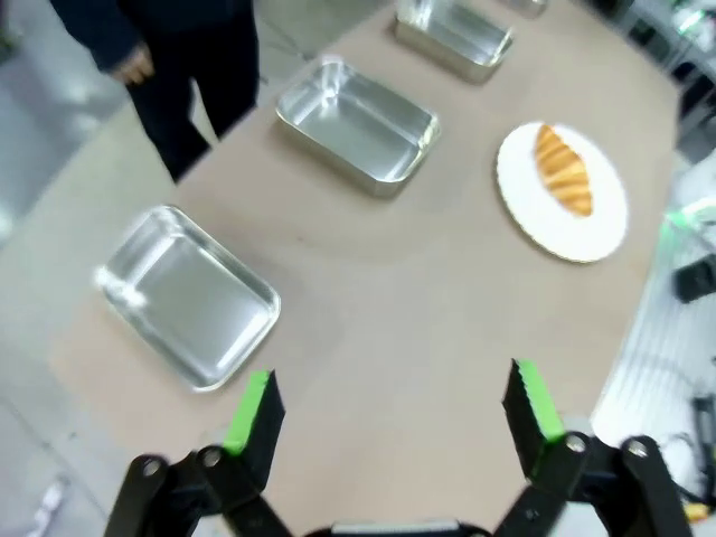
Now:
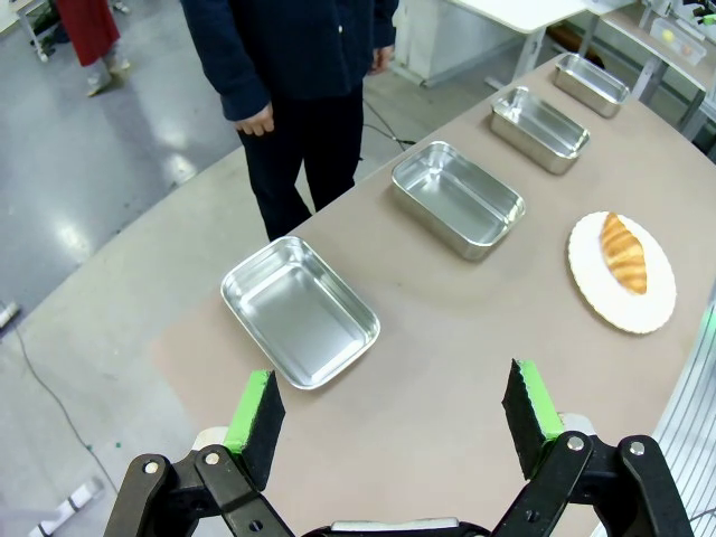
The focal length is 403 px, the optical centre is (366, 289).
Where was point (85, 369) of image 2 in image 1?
[23, 364]
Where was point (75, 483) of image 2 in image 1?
[43, 486]
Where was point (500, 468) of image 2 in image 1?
[442, 436]
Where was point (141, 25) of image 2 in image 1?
out of view
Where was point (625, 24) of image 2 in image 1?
out of view
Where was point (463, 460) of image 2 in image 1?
[399, 434]
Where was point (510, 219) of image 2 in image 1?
[425, 142]
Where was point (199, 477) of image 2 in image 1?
on the gripper
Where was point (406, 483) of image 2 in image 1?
[340, 469]
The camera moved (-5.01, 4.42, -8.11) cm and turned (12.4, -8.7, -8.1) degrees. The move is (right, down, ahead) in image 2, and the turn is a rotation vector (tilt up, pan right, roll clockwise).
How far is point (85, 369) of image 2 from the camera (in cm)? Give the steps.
Same point in image 1: (23, 364)
Lens distortion: too large to triangulate
Estimated depth: about 133.3 cm
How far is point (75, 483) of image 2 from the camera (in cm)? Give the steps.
Same point in image 1: (43, 486)
Lens distortion: too large to triangulate
Estimated depth: about 112.4 cm
